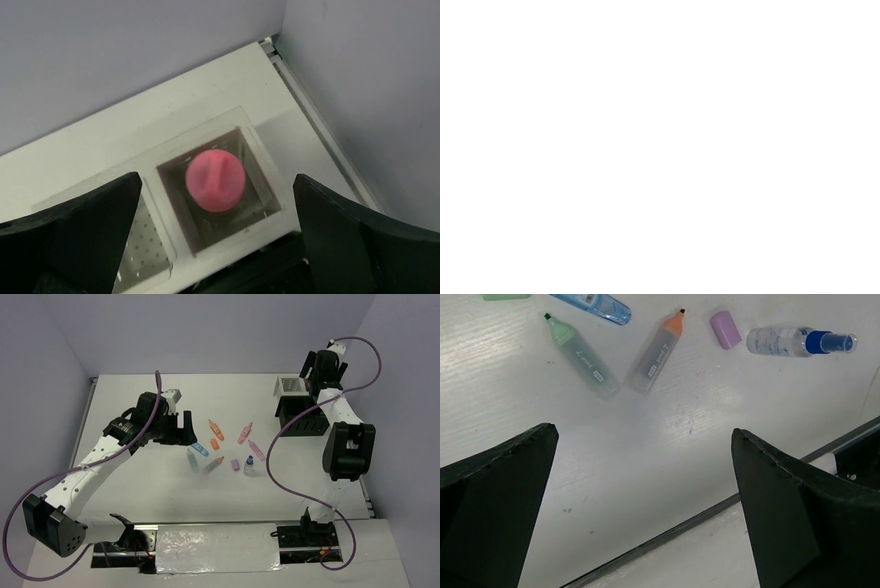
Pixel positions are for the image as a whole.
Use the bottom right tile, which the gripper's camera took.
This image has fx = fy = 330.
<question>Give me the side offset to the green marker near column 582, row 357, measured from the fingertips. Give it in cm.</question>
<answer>left 6.6</answer>
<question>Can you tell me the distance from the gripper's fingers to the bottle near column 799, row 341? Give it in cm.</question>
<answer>23.7</answer>
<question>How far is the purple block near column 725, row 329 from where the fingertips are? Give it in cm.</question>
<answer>25.0</answer>
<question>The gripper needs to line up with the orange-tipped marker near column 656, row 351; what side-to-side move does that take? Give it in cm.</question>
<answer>right 0.6</answer>
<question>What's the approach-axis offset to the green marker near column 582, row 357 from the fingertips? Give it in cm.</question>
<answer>15.1</answer>
